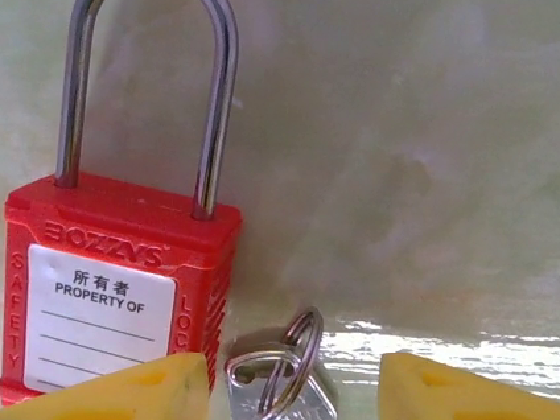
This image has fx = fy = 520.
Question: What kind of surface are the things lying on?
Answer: They are lying on a shiny, pale greenish-grey surface with a mottled pattern.

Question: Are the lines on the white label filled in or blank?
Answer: The lines on the label are blank.

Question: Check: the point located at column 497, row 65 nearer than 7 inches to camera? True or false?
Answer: True

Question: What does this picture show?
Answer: It shows a red safety padlock with a white label next to a silver key on a metal ring, with two yellow gripper tips at the bottom edge.

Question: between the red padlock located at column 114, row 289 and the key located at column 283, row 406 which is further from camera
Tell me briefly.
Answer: Probably the key.

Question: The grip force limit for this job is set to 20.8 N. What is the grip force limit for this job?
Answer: The grip force limit is 20.8 N.

